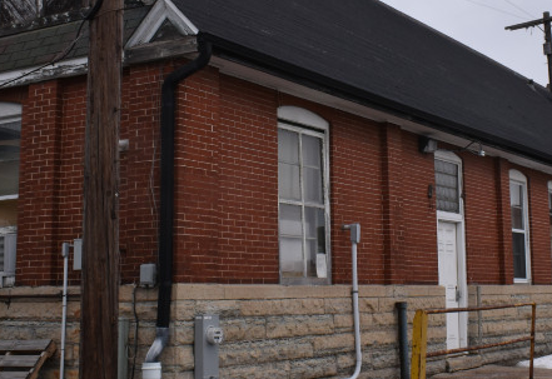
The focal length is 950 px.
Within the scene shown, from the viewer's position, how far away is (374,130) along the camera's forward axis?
44.0 feet

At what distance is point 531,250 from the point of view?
1816 cm

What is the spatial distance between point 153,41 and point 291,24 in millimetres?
3492

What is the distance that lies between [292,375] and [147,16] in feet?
14.4

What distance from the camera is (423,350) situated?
10607mm

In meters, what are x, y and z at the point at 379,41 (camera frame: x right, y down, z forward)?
(1.90, -2.70, 17.23)

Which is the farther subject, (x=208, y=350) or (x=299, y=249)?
(x=299, y=249)

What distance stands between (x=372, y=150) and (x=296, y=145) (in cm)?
167

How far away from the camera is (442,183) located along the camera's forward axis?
15358mm

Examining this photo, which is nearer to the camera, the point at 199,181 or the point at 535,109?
the point at 199,181

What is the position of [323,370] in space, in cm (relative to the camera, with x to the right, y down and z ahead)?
(58, 218, 1166)

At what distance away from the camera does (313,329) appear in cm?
1158

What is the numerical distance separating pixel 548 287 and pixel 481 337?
3.18 meters

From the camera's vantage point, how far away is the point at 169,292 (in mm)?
9663

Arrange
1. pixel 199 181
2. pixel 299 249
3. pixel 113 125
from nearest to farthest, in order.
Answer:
1. pixel 113 125
2. pixel 199 181
3. pixel 299 249

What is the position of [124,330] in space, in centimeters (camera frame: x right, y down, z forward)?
(-154, 144, 997)

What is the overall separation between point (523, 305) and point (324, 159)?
5.80 meters

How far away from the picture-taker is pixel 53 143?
11.0m

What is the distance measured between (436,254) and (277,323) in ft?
14.5

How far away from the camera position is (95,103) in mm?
8582

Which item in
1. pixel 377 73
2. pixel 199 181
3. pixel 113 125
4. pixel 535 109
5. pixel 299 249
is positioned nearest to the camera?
pixel 113 125

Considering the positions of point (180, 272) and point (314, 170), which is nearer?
point (180, 272)

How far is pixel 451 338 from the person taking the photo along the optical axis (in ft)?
51.1
